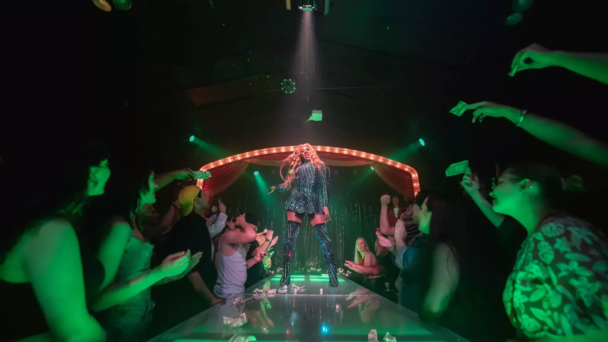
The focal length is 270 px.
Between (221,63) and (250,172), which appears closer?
(221,63)

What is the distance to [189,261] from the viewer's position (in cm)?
165

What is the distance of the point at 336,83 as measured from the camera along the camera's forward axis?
377cm

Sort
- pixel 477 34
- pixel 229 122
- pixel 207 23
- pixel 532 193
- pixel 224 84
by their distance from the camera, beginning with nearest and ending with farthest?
pixel 532 193 < pixel 477 34 < pixel 207 23 < pixel 224 84 < pixel 229 122

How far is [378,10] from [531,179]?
2.23m

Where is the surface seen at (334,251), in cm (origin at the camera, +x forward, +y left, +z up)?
(673, -77, -205)

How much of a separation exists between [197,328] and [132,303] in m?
0.41

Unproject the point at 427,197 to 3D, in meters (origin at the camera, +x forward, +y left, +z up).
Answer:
(2.16, -1.00, -0.21)

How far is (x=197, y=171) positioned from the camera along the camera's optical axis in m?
3.06

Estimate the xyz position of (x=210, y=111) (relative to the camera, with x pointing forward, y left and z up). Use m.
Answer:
(3.82, 1.34, 0.85)

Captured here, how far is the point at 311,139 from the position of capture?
477cm

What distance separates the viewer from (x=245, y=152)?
4828 mm

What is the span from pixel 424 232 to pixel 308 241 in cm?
488

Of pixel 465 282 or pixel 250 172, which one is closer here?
pixel 465 282

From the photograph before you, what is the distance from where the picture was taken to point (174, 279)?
1856mm

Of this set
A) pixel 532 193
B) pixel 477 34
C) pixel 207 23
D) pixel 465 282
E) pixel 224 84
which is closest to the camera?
pixel 532 193

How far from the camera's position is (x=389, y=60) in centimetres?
314

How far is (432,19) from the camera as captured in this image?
2443 mm

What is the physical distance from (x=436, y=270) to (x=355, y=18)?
2.60m

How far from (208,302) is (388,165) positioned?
3828mm

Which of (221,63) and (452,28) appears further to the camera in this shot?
(221,63)

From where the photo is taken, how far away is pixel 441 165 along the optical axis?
8.80 feet

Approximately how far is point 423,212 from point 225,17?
2.69 m
